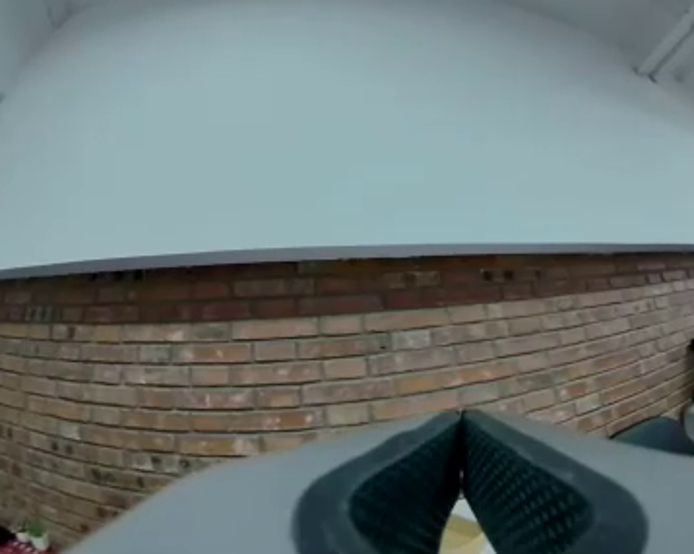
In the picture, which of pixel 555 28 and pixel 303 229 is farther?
pixel 555 28

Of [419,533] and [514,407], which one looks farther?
[514,407]

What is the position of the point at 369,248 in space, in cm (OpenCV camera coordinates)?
(5.3, -6.9, 72.9)

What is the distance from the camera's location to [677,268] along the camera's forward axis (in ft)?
2.480

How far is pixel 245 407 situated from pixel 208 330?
22.4 cm

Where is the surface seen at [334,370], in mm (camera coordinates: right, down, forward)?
(-39, 239, 759)

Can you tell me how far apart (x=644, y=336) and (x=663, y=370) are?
174mm

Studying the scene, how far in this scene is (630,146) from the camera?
2.677ft

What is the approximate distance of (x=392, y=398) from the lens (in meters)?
0.725

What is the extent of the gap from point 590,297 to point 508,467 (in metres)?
1.030

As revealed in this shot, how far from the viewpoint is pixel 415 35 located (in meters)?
0.985

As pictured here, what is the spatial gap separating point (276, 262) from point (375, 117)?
0.515 meters

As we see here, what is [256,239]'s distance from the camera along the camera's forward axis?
2.379 ft

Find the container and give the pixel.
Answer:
(460,547)

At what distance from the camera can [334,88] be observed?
879 mm

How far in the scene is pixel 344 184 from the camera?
2.498 ft

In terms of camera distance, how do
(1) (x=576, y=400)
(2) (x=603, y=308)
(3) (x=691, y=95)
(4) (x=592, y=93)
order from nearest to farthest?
(1) (x=576, y=400) → (2) (x=603, y=308) → (4) (x=592, y=93) → (3) (x=691, y=95)

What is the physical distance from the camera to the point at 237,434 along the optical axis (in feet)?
2.380
